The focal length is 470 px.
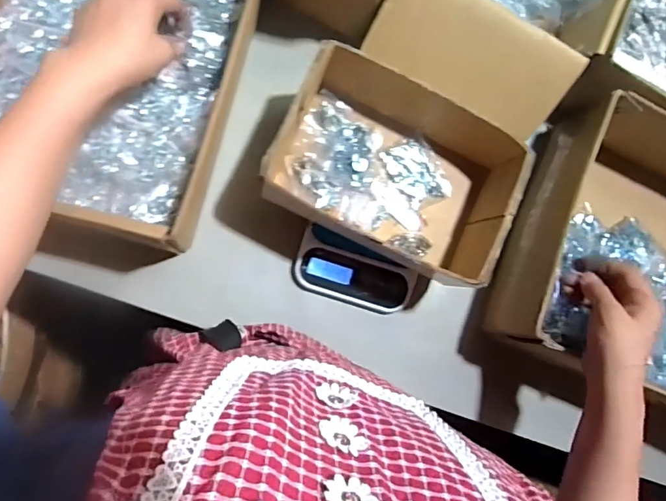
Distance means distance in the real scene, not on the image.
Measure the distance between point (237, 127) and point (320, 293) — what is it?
229mm

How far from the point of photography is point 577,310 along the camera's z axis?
1.764 feet

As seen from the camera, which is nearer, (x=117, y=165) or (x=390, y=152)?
(x=117, y=165)

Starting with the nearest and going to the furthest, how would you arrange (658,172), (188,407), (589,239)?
(188,407), (589,239), (658,172)

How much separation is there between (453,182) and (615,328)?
0.240m

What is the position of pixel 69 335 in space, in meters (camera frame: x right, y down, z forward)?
(-0.539, 0.173, 0.964)

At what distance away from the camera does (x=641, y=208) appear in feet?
2.468

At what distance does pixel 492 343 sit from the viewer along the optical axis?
0.629m

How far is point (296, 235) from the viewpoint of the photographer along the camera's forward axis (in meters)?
0.572

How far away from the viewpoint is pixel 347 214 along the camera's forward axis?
54.7cm

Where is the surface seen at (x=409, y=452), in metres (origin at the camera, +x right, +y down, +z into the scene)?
(0.044, 0.117, 0.275)

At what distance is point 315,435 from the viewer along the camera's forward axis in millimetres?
258

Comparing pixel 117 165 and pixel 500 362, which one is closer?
pixel 117 165

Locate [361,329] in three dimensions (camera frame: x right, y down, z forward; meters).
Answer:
(0.036, 0.100, 0.596)

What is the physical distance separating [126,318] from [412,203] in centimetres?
72.9

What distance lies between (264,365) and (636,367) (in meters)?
0.352

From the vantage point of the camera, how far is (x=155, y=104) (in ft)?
1.593

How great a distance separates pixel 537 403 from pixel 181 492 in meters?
0.538

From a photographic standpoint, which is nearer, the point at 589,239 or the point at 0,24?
the point at 0,24

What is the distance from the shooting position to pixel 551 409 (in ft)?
1.970

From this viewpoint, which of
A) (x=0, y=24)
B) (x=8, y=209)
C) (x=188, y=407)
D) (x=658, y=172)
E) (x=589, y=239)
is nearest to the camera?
(x=188, y=407)

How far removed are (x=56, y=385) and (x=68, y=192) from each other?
63.7 cm

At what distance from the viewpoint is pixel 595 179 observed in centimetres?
82.4
